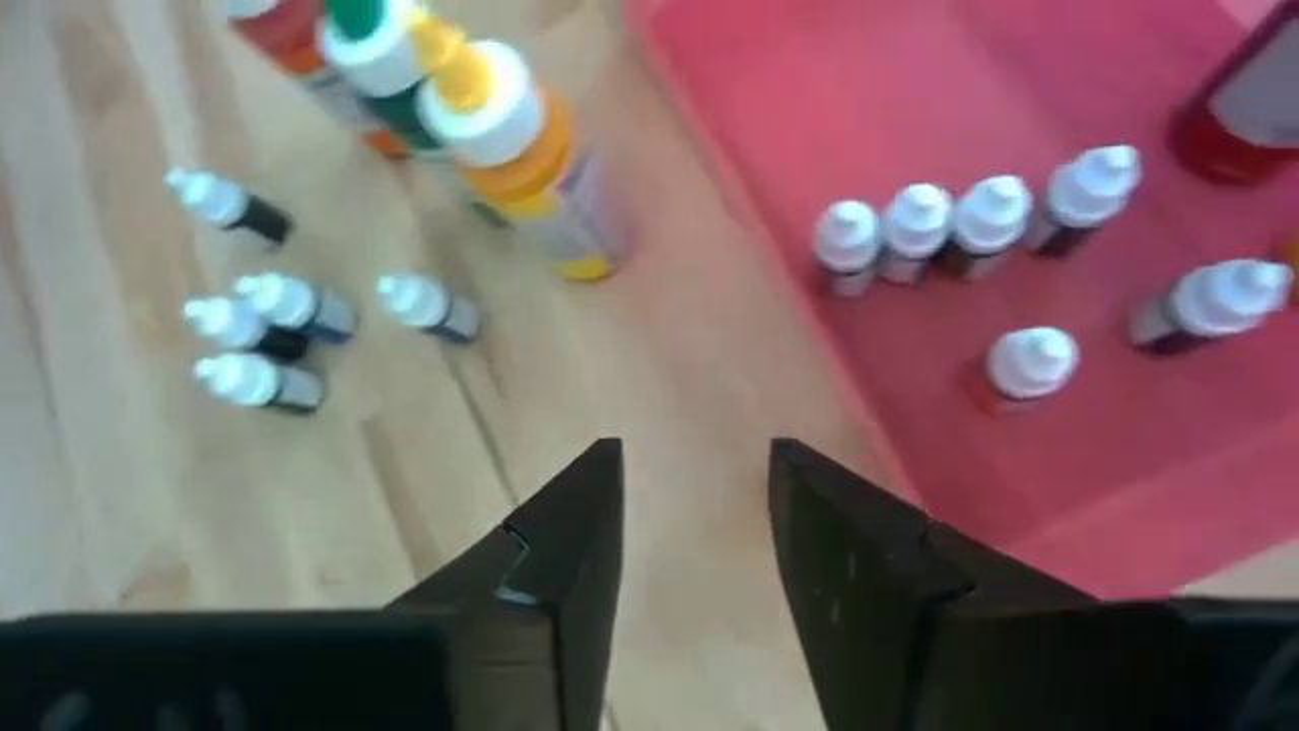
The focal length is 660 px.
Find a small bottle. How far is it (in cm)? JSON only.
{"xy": [1228, 293], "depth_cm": 15.7}
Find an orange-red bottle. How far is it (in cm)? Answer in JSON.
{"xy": [1233, 135], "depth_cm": 18.5}
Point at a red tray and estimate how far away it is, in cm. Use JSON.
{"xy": [855, 98], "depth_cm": 23.7}
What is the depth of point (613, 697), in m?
0.211
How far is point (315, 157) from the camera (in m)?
0.289
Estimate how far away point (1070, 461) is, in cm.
19.6
